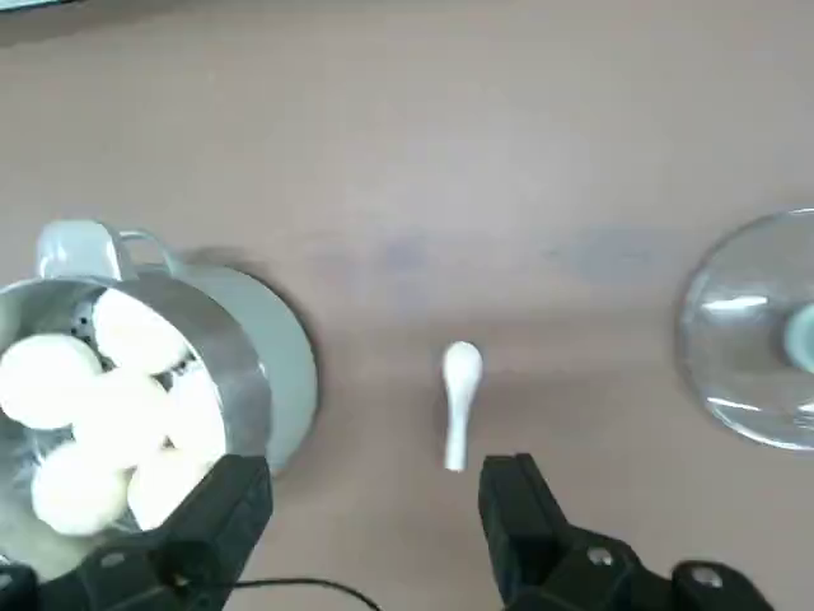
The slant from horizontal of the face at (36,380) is 29 degrees.
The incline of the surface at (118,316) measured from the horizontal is 14 degrees.
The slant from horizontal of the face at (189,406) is 25 degrees.
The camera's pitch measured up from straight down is 9 degrees.
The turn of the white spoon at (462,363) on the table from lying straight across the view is 89 degrees.
